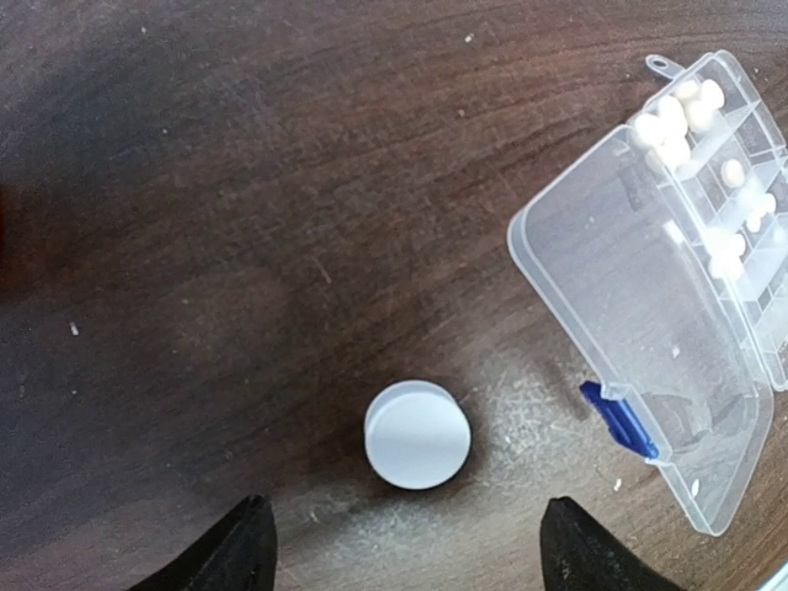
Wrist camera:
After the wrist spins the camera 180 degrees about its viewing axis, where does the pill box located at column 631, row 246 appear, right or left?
Left
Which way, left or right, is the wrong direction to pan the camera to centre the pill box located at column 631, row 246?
Left
